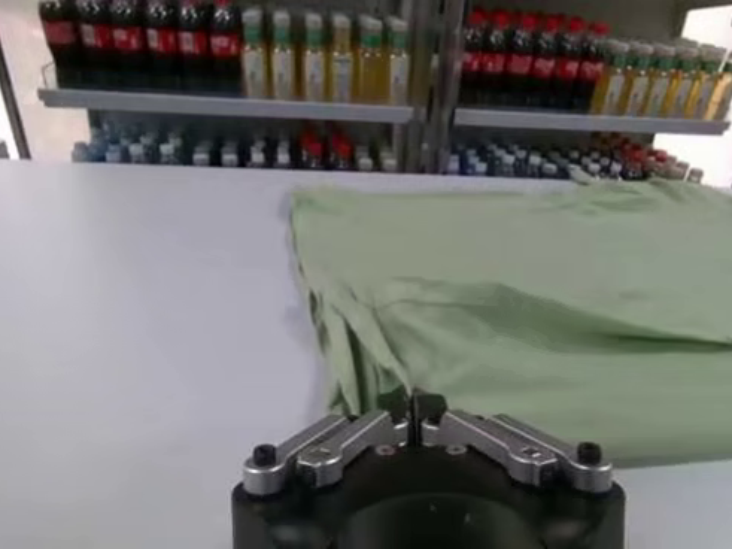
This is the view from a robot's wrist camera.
I want to know how far the spot at pixel 275,419 is from the spot at pixel 38,36. Measure in inches. Digits only.
Answer: 51.5
What's the depth to the spot at pixel 27,496, in inches? Digits only.
Answer: 7.2
Relative to the camera, is the spot at pixel 151,321 nearer than the spot at pixel 495,105?
Answer: yes
The spot at pixel 275,419: less than 18 inches from camera?
Answer: yes
Give me the range from the camera to the spot at pixel 38,36. Measure in inches. Digits only.
Answer: 44.9
